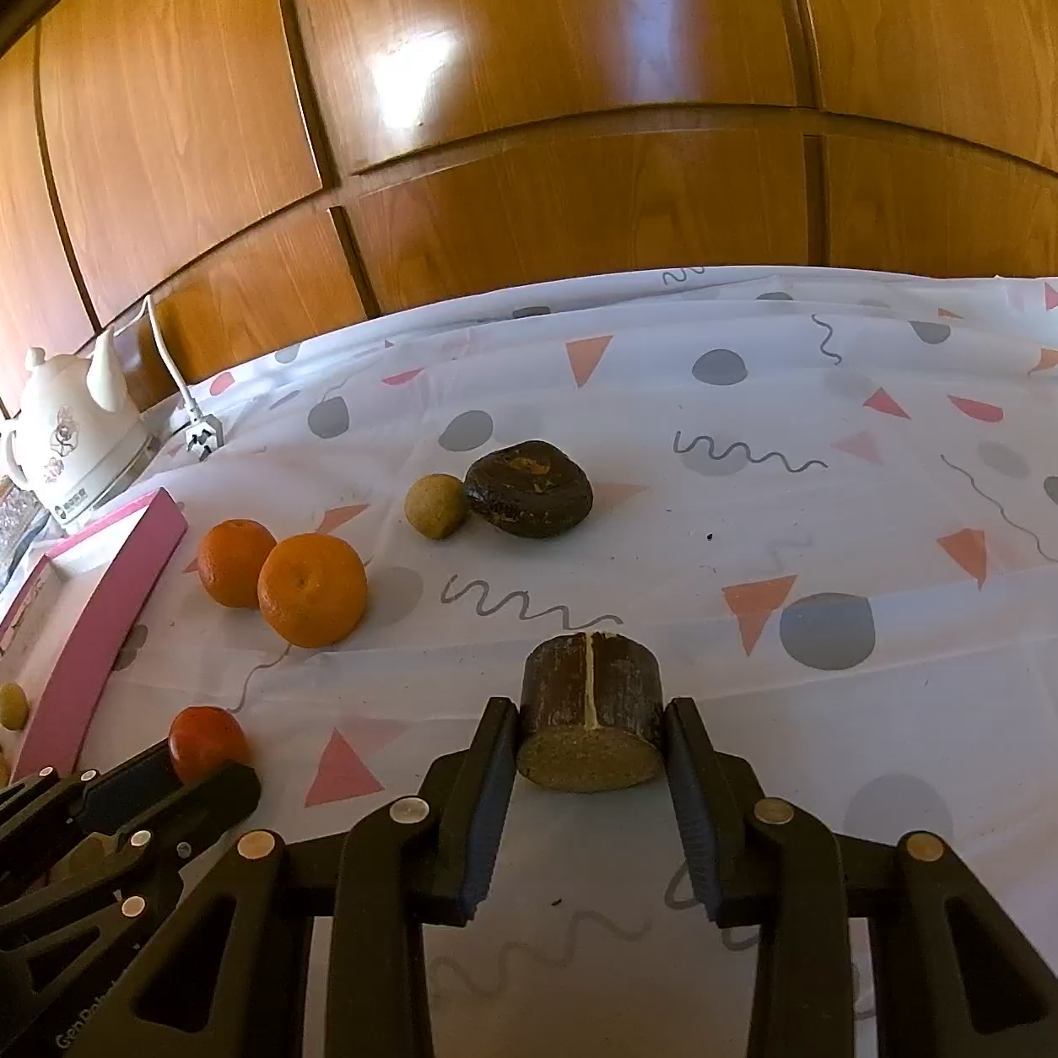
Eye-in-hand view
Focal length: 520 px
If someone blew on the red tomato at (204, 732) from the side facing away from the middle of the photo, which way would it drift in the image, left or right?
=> Right.
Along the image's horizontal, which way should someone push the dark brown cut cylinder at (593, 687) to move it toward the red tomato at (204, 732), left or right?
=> Left.
